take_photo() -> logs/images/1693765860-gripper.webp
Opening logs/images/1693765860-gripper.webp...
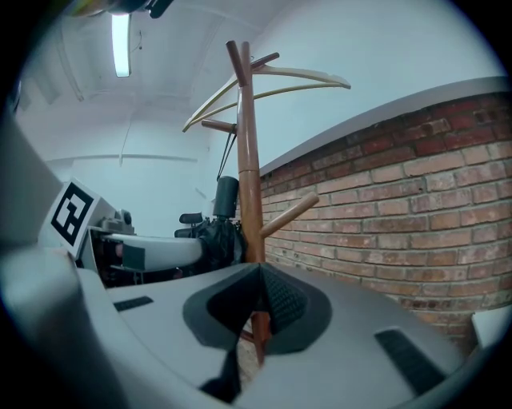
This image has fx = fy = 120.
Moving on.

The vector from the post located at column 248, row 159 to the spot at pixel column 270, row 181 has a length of 66 centimeters.
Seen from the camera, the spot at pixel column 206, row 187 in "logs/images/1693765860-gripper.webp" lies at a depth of 188 centimeters.
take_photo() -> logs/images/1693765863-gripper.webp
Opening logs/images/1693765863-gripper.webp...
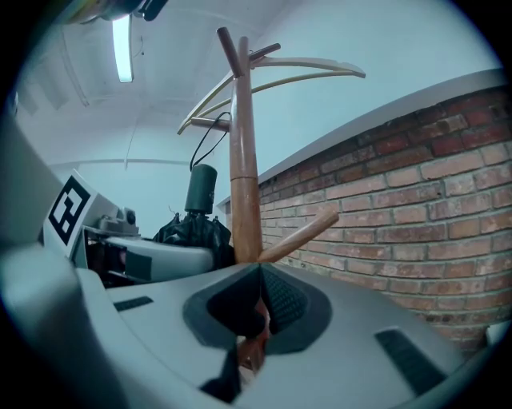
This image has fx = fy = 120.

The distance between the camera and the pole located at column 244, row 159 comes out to 13 centimeters.
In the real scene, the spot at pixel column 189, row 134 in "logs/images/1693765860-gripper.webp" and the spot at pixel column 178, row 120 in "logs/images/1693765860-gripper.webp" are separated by 38 centimeters, point to point.
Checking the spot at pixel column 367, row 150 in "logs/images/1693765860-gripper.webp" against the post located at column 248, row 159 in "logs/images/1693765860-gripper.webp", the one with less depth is the post located at column 248, row 159 in "logs/images/1693765860-gripper.webp".
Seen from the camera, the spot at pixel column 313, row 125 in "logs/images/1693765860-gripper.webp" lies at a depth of 38 centimeters.
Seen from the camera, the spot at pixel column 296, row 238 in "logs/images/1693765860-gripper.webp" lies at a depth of 63 centimeters.
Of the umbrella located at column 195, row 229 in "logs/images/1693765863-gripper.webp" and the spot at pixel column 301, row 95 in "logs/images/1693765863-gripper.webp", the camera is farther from the spot at pixel column 301, row 95 in "logs/images/1693765863-gripper.webp".
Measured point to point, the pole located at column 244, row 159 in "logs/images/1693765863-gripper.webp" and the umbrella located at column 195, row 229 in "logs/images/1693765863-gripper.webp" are 9 centimeters apart.
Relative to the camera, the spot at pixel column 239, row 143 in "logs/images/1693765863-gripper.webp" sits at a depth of 13 centimeters.
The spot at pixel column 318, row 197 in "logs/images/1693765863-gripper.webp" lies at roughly 51 centimeters from the camera.
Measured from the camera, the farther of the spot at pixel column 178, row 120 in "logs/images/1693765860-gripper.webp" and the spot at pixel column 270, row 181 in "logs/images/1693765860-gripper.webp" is the spot at pixel column 178, row 120 in "logs/images/1693765860-gripper.webp".
